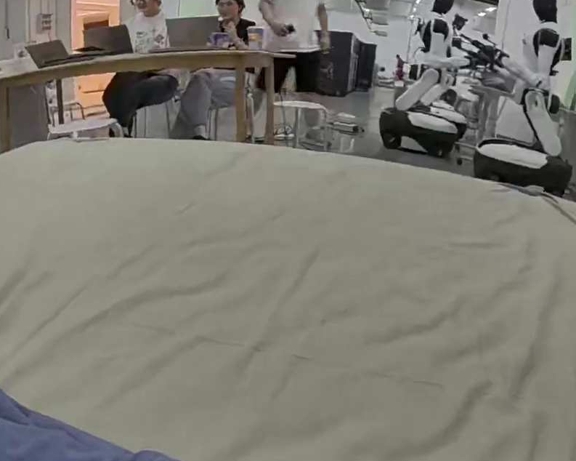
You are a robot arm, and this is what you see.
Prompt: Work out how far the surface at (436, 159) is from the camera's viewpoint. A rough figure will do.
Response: 345 centimetres.

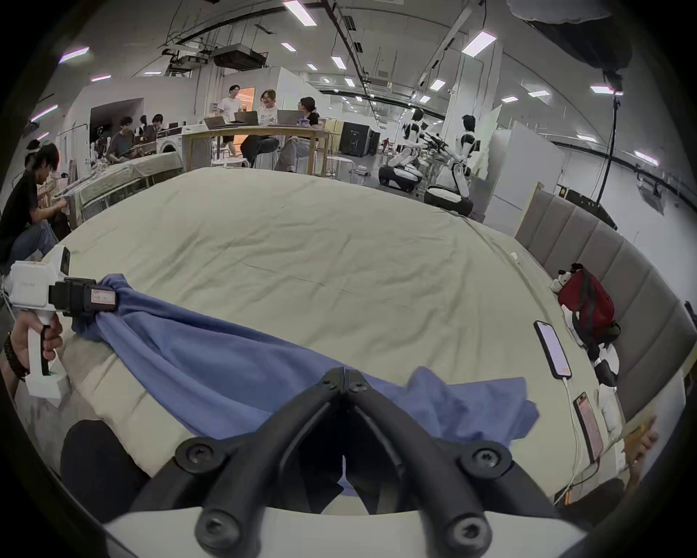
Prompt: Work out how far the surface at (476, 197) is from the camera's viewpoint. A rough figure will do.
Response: 287 centimetres.

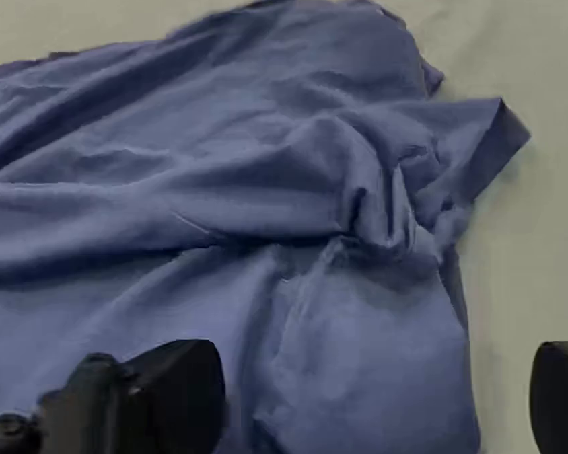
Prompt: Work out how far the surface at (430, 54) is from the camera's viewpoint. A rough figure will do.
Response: 26 centimetres.

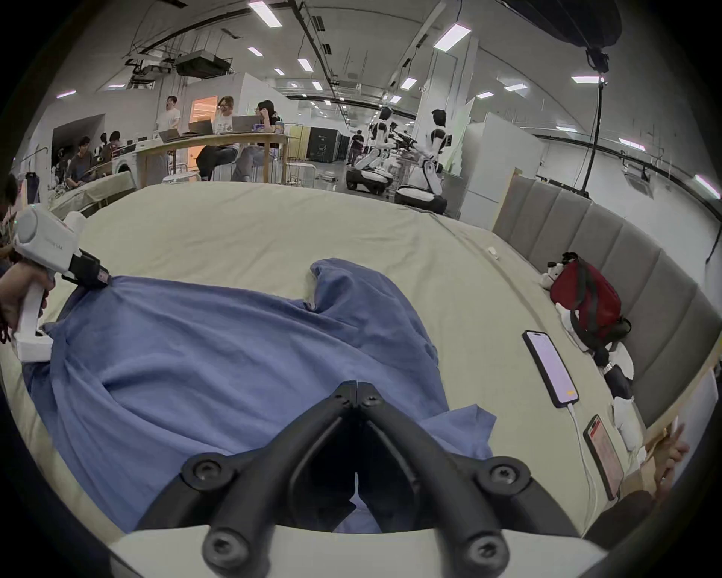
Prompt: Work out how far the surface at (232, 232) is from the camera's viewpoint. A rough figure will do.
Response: 40 centimetres.

